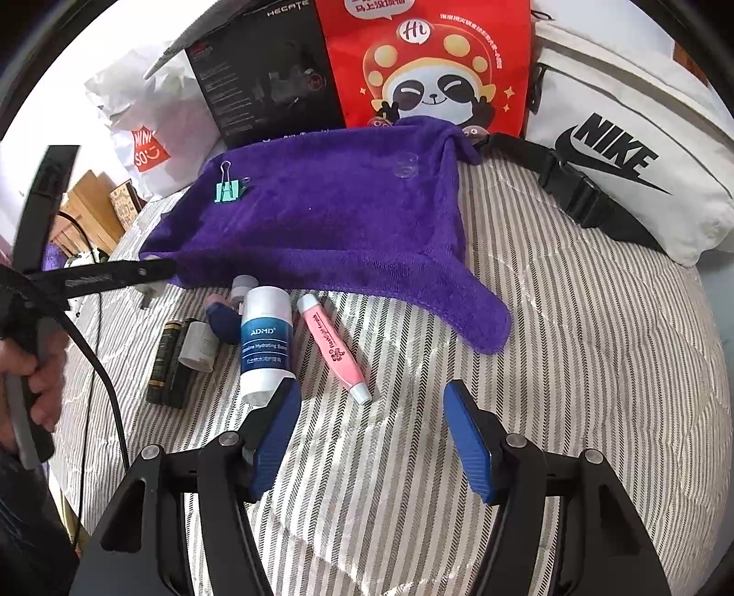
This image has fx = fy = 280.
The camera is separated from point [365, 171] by 0.282 metres.
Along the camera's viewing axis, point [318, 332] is 0.182 metres out.
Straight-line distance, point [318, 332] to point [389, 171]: 0.196 metres.
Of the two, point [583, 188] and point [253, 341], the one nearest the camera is point [253, 341].
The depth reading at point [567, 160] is 0.227 metres.
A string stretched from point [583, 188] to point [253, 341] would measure 0.297 metres.
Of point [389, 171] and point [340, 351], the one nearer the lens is point [340, 351].
